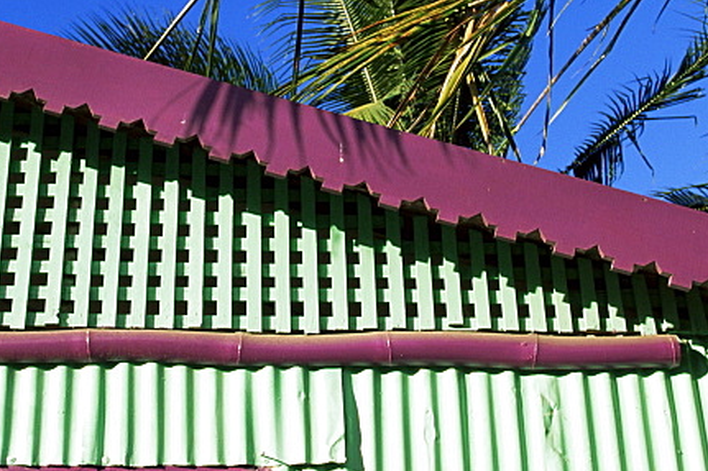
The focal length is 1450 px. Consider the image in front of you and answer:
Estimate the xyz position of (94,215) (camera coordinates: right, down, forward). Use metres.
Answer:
(-1.06, -0.08, 5.90)

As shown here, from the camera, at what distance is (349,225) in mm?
6022

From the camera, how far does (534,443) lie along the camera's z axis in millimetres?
5732

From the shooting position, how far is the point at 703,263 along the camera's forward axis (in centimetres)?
579

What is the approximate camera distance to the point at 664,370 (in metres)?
5.89

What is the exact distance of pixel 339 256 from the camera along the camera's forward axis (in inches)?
234

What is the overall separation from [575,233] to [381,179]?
79cm

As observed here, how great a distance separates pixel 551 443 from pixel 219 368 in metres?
1.31

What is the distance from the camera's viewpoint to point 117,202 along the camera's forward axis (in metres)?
5.94

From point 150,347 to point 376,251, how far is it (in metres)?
1.02

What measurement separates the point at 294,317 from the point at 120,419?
2.62 feet

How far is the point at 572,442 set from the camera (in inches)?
226

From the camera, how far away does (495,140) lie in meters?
13.3

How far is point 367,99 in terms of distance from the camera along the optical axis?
1459 cm

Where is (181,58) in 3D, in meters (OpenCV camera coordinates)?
(-1.59, -1.63, 13.26)

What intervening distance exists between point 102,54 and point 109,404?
4.67ft

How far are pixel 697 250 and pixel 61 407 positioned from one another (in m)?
2.54

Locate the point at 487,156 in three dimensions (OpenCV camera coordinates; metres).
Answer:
(0.53, -0.32, 5.84)
